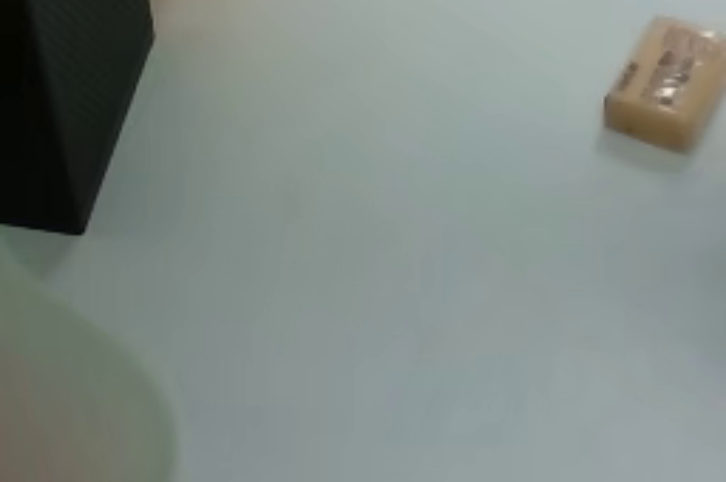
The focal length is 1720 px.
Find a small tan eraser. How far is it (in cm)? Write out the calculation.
Position in the image: (667, 92)
Endpoints: (625, 67), (718, 101)
Span in pixels = sqrt((718 - 625)**2 + (101 - 67)**2) = 99 px
Actual span ~ 2.4 cm
Depth = focal length * actual span / span in pixels = 1720 * 2.4 / 99 = 41.7 cm
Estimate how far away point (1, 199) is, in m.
0.426
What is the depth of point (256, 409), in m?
0.393
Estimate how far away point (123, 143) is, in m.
0.449
